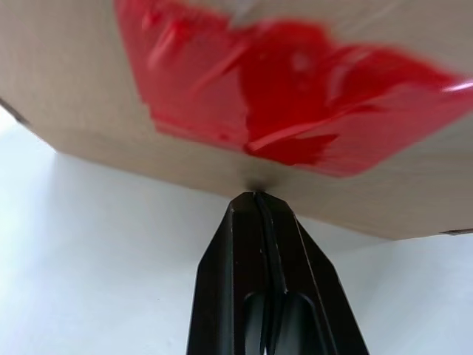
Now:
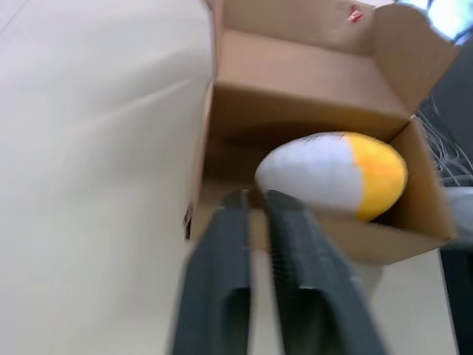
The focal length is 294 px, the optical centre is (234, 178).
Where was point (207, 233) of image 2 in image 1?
on the gripper
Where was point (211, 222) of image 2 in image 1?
on the gripper
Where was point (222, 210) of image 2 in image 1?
on the gripper
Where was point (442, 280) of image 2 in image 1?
out of view
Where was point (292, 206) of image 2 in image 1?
on the gripper
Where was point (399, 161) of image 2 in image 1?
out of view
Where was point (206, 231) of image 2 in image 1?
on the gripper
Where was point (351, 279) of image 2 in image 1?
on the gripper
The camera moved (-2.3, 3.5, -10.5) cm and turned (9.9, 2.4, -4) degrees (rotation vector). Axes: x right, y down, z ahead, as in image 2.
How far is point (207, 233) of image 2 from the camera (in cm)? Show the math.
In image 1: it moves with the camera, so can't triangulate
Depth ≈ 7.1 cm
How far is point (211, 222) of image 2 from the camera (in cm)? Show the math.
In image 1: it moves with the camera, so can't triangulate
Depth ≈ 7.4 cm
